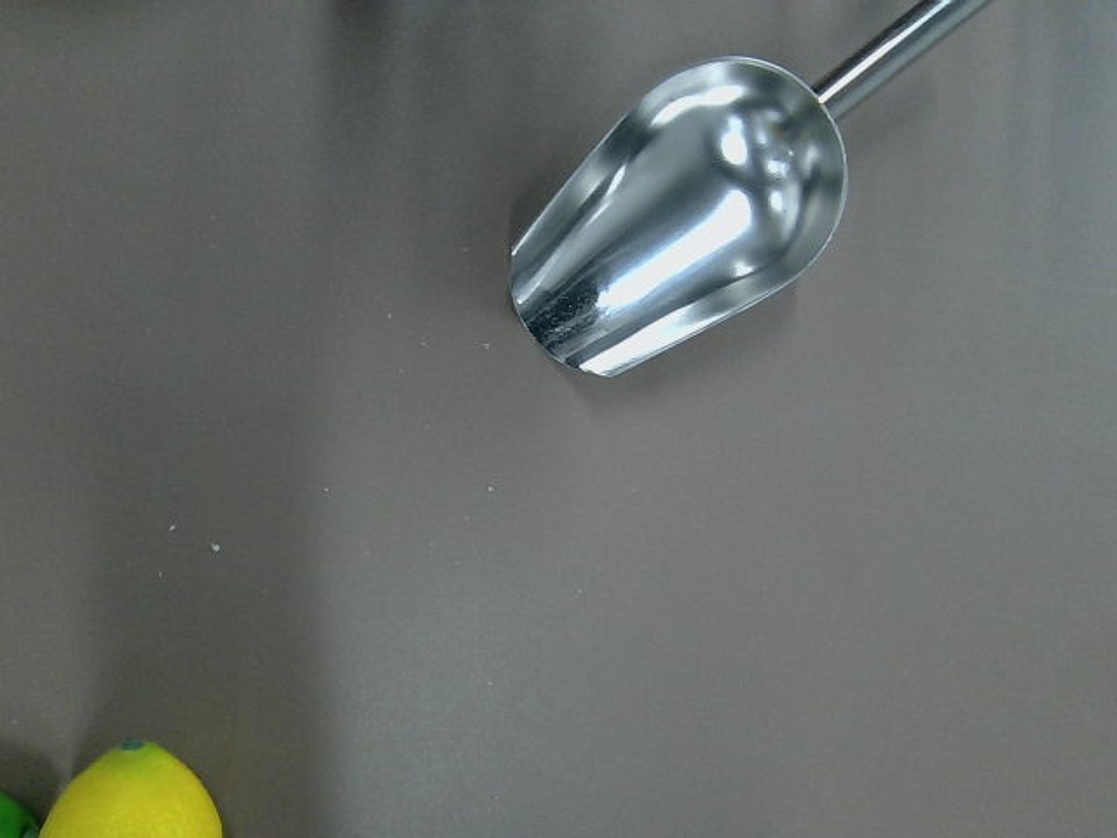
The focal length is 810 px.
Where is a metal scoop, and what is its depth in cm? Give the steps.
Location: (690, 212)
Edges: (669, 77), (829, 238)
Apparent size = √((829 - 669)² + (238 - 77)²) = 227 px
Physical size ≈ 9.2 cm
Distance = focal length · physical size / apparent size = 810 · 9.2 / 227 = 32.8 cm
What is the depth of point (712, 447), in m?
0.369
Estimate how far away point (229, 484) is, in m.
0.341
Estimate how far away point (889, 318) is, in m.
0.380
